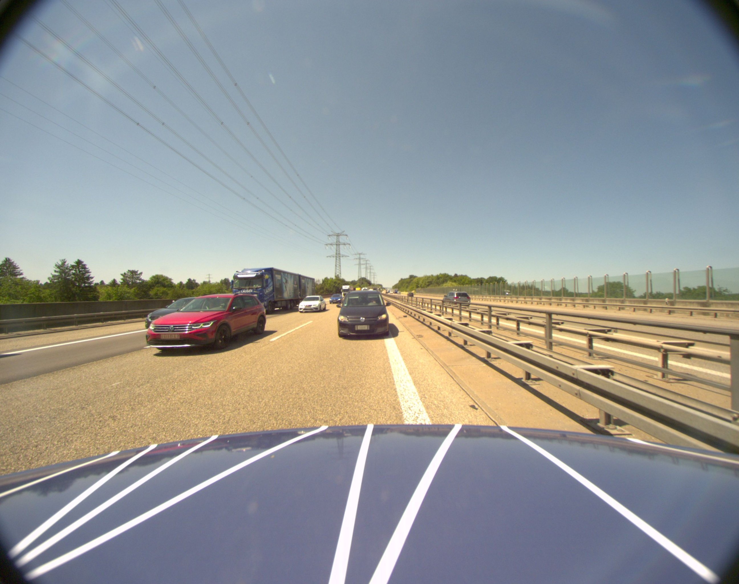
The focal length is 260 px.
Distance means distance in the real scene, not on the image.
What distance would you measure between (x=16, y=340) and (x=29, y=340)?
40cm

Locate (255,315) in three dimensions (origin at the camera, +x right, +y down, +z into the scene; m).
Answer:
(-4.37, 0.78, 9.85)

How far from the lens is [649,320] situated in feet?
55.1

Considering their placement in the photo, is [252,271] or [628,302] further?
[628,302]

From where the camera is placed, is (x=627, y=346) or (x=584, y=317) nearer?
(x=627, y=346)

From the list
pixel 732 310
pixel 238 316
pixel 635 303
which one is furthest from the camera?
pixel 635 303

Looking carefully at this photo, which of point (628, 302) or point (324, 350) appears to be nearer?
point (324, 350)

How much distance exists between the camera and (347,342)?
28.1 feet

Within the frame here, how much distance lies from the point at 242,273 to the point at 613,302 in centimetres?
3449

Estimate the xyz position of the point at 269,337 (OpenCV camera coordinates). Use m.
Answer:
(-4.02, 1.67, 10.30)

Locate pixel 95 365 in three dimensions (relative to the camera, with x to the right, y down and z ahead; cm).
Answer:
(-700, 180, 660)

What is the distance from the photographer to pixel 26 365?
6875 millimetres

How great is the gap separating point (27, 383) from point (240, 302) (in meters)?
4.79

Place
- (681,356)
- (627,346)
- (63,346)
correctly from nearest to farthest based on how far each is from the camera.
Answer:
1. (681,356)
2. (627,346)
3. (63,346)

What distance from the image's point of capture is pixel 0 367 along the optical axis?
22.3 ft

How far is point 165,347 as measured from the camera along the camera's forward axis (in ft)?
22.7

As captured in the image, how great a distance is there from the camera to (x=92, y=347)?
9.08 metres

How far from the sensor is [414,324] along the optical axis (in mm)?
11803

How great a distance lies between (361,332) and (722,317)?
84.8ft

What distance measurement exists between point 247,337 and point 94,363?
166 inches

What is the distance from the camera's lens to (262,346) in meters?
8.51

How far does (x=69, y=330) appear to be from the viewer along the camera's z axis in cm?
1339

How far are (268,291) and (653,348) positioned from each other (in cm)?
2140
